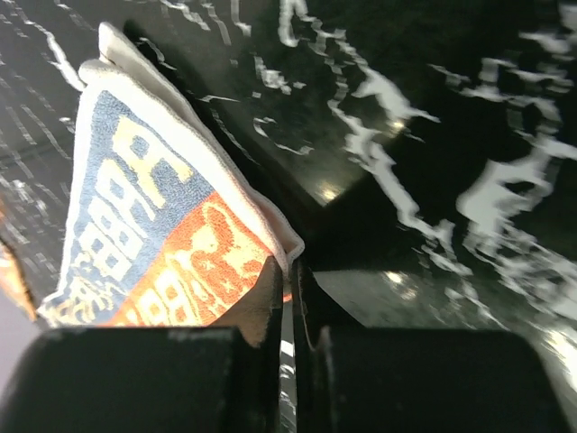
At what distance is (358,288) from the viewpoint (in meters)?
0.14

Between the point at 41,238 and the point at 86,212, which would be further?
the point at 41,238

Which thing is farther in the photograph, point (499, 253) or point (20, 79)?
point (20, 79)

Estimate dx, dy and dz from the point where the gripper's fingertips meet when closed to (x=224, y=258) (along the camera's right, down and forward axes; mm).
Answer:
(-30, -2, 16)

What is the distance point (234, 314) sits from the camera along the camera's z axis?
8.7 centimetres

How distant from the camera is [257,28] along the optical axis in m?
0.11

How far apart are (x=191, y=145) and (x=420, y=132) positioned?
3.32 inches

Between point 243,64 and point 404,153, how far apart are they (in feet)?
0.20

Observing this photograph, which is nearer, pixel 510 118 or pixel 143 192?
pixel 510 118

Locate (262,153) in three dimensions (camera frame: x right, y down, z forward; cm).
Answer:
(-1.1, -2.5, 13.1)

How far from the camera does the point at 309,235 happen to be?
0.458ft

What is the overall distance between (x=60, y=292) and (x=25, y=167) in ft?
0.53

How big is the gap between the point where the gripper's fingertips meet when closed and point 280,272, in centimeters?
2.3

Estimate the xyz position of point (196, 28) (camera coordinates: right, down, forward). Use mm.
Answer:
(-32, -65, 118)

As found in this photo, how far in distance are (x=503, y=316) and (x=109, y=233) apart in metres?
0.22

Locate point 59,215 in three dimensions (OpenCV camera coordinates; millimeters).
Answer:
(-192, -4, 288)

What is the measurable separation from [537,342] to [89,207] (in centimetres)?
24.1

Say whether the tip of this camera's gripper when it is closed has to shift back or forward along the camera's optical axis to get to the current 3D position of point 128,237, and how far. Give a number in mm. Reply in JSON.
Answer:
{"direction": "forward", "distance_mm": 66}

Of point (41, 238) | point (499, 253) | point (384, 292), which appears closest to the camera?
point (499, 253)

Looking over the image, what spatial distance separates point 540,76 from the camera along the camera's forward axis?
7.5 cm

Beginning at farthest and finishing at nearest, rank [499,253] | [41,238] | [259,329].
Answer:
[41,238], [499,253], [259,329]

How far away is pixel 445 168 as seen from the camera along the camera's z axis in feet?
0.32

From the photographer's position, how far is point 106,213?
215 millimetres

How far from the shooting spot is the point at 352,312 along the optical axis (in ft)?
0.49

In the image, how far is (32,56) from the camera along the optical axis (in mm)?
186

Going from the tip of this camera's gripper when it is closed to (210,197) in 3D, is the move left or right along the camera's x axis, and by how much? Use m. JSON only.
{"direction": "left", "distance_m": 0.032}

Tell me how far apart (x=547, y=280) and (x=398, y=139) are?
5.7 centimetres
